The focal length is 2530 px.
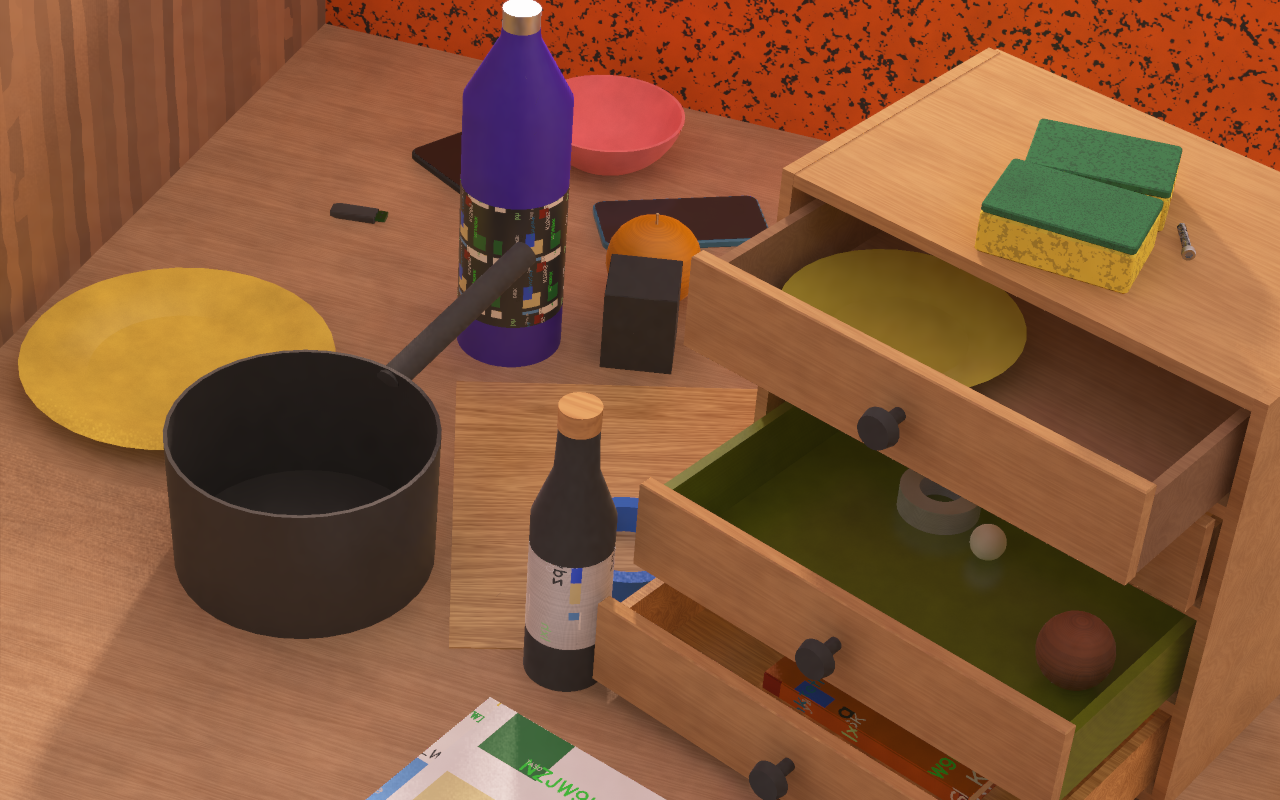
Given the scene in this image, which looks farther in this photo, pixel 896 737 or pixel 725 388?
pixel 725 388

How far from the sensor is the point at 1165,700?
1.682 meters

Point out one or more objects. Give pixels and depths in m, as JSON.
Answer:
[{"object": "plate", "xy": [154, 346], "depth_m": 2.085}]

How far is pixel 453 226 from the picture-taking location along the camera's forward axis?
226.7 centimetres

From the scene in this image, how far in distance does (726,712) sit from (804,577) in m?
0.119

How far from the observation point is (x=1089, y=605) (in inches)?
68.96

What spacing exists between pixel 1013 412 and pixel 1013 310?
0.195 meters

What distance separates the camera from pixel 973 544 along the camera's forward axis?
1773 mm

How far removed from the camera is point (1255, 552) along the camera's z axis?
1.635 m

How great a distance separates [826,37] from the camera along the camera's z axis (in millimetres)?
2370

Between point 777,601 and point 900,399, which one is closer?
point 900,399

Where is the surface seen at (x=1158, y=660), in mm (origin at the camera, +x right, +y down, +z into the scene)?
(335, 168, 1632)

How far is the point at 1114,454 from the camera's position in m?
1.611

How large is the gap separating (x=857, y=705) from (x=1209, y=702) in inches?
9.41

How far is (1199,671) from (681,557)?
1.153 ft

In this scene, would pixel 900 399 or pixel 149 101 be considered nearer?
pixel 900 399

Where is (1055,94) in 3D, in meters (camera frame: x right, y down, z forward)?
(0.298, -0.219, 1.815)

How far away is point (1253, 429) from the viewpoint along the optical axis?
5.048ft
